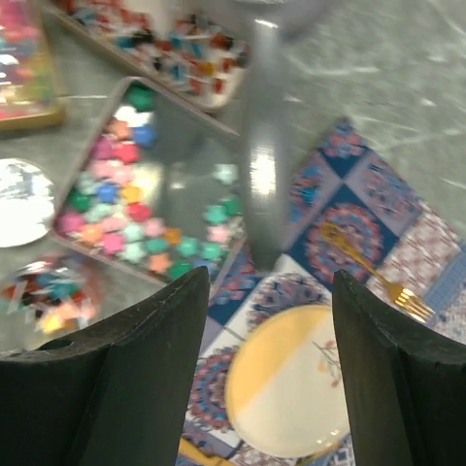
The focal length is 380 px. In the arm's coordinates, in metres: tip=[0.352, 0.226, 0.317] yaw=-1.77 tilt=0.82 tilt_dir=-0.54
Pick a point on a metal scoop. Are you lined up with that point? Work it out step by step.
Metal scoop: pixel (269, 23)
Where the gripper would land, going straight down: (189, 218)
Gap right in the image ≈ 0.000 m
Gap up in the image ≈ 0.095 m
Image right, in the arm's axes = (cos(yaw), sin(yaw)) = (cos(-1.77), sin(-1.77)) = (-0.198, -0.980)
Image up, in the arm's axes = (-sin(yaw), cos(yaw)) = (0.980, -0.198)
Move = gap right × image right + gap up × image up = 0.000 × (-0.198, -0.980) + 0.095 × (0.980, -0.198) = (0.093, -0.019) m
Target = tip + move = (0.352, 0.226) + (0.093, -0.019) = (0.445, 0.207) m
Distance to move = √(0.093² + (-0.019)²) = 0.095 m
Lined up (within 0.02 m)? 0.095 ≥ 0.02, so no
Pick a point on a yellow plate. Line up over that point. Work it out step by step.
Yellow plate: pixel (284, 392)
Where the gripper would land, going straight down: (189, 218)
Gap right in the image ≈ 0.112 m
Gap up in the image ≈ -0.227 m
Image right, in the arm's axes = (cos(yaw), sin(yaw)) = (cos(-1.77), sin(-1.77)) = (-0.198, -0.980)
Image up, in the arm's axes = (-sin(yaw), cos(yaw)) = (0.980, -0.198)
Move = gap right × image right + gap up × image up = 0.112 × (-0.198, -0.980) + (-0.227) × (0.980, -0.198) = (-0.245, -0.065) m
Target = tip + move = (0.352, 0.226) + (-0.245, -0.065) = (0.107, 0.161) m
Distance to move = √((-0.245)² + (-0.065)²) = 0.253 m
Lined up before moving (within 0.02 m)? 0.253 ≥ 0.02, so no
